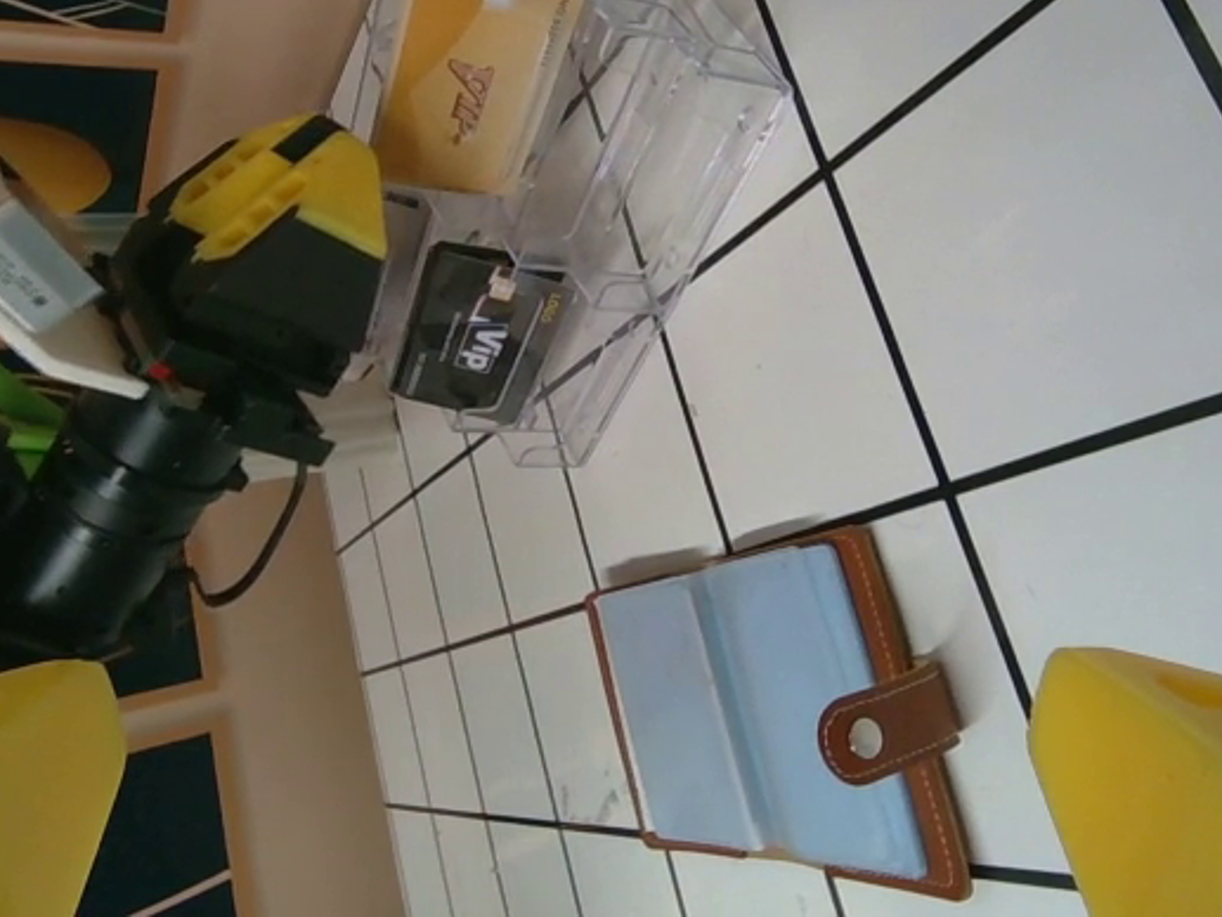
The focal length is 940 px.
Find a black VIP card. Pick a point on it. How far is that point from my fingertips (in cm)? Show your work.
Where the fingertips would meet: at (573, 704), depth ~ 9.3 cm
Black VIP card: at (488, 320), depth ~ 37.7 cm
Ahead = object depth - fingertip depth = 37.7 - 9.3 = 28.4 cm
Right of the fingertips ~ -2.8 cm
Down from the fingertips ~ -5.0 cm
Total distance = sqrt(ahead**2 + right**2 + down**2) = sqrt(28.4**2 + (-2.8)**2 + (-5.0)**2) = 29.0 cm
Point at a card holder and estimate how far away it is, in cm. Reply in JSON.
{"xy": [880, 733], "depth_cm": 23.2}
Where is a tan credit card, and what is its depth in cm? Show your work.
Pixel: (488, 31)
Opposite edges: (397, 58), (548, 95)
Size in the image = sqrt((548 - 397)**2 + (95 - 58)**2) = 155 px
Real size ~ 5.3 cm
Distance from the camera = focal length * real size / size in the image = 940 * 5.3 / 155 = 32.1 cm
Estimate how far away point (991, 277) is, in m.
0.236
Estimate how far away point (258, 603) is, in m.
0.797
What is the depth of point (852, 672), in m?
0.277
